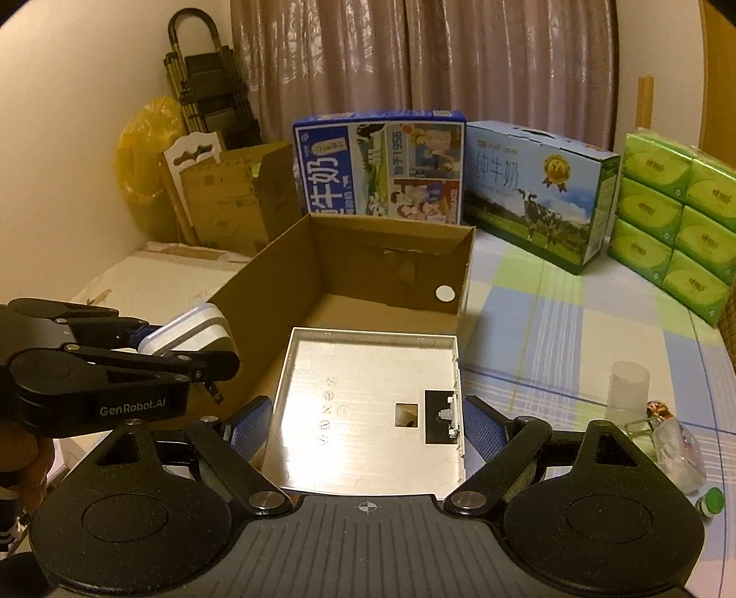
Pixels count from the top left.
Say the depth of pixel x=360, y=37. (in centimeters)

118.4 cm

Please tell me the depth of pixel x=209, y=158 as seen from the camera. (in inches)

50.9 in

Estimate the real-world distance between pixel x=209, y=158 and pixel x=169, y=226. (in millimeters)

373 mm

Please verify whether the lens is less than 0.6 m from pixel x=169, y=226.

nope

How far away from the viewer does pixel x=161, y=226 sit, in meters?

1.401 m

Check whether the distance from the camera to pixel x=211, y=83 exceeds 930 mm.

yep

